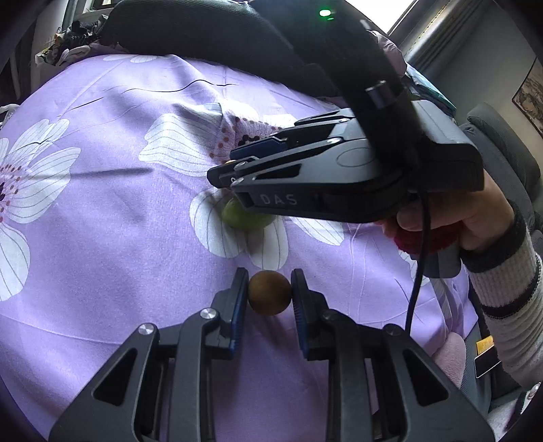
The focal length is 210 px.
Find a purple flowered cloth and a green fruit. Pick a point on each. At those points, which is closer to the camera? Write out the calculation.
Purple flowered cloth: at (115, 238), depth ≈ 9.4 cm
Green fruit: at (234, 215), depth ≈ 15.4 cm
Compare the depths: 9.4 < 15.4
Closer: purple flowered cloth
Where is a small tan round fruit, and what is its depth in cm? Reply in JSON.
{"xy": [270, 290], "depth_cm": 10.4}
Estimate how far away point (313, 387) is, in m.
0.091
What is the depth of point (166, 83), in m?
0.254
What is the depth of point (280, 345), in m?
0.108
